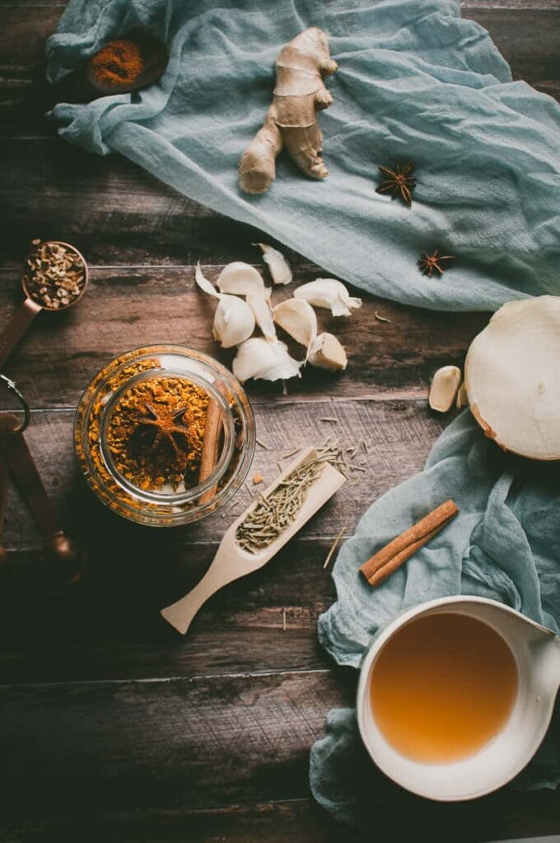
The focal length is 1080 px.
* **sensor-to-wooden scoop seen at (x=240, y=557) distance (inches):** 27.4
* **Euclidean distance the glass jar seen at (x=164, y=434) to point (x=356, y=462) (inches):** 5.9
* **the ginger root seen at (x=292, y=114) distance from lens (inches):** 27.9
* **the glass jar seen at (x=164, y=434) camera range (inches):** 25.0
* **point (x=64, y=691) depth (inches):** 27.7
